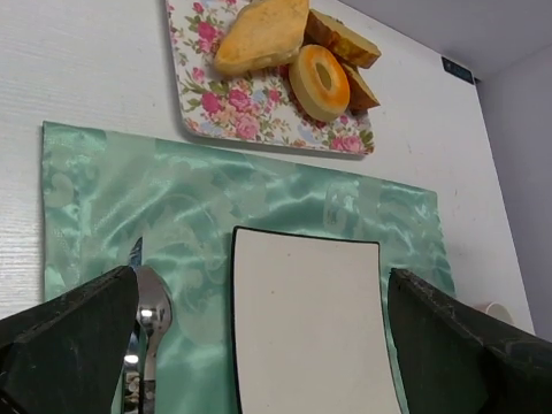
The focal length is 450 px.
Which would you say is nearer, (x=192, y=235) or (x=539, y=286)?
(x=192, y=235)

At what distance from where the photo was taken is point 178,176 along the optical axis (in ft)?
1.457

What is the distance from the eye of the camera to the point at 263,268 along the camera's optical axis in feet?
1.516

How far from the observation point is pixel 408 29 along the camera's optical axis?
81.1 cm

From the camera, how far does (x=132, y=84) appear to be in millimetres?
451

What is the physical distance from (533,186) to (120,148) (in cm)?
80.7

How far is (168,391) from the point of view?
379mm

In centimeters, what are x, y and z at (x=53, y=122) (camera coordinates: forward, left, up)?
(38.4, 18.8, 7.1)

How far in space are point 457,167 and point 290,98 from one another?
37.1 centimetres

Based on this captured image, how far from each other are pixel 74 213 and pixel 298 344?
0.251 metres

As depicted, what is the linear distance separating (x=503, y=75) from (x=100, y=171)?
880 millimetres

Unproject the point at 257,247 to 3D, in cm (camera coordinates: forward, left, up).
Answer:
(46.2, 1.9, -4.2)

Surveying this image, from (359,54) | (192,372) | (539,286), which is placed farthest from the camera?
(539,286)

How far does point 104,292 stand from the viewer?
0.394 ft

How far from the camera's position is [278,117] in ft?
1.826

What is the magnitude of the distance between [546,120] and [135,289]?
0.956m

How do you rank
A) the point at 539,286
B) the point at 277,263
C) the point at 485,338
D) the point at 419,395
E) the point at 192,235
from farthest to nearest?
the point at 539,286 > the point at 277,263 > the point at 192,235 > the point at 419,395 > the point at 485,338

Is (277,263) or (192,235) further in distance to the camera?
(277,263)

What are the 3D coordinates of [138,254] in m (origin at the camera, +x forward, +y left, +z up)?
(0.400, 0.122, -0.043)

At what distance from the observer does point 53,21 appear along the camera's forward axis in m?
0.421

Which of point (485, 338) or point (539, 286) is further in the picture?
point (539, 286)

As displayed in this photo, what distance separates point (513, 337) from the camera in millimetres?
86
